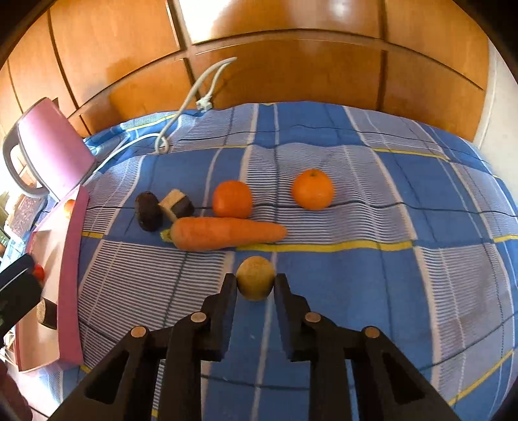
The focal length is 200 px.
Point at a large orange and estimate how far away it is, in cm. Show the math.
Location: (311, 189)
Opposite edges: (299, 174), (326, 207)
Size in pixels = √((326 − 299)² + (207 − 174)²) = 43 px
True size ≈ 3.8 cm
Depth = focal length × true size / size in pixels = 200 × 3.8 / 43 = 17.7 cm
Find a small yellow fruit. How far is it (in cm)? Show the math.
Location: (256, 272)
Opposite edges: (250, 300), (259, 256)
Size in pixels = √((259 − 250)² + (300 − 256)²) = 45 px
True size ≈ 2.8 cm
Depth = focal length × true size / size in pixels = 200 × 2.8 / 45 = 12.4 cm
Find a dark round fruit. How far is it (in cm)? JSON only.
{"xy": [148, 212], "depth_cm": 17.4}
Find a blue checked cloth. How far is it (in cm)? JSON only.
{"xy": [412, 252], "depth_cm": 13.3}
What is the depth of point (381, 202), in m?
0.171
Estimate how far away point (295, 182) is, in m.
0.177
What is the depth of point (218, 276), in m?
0.154
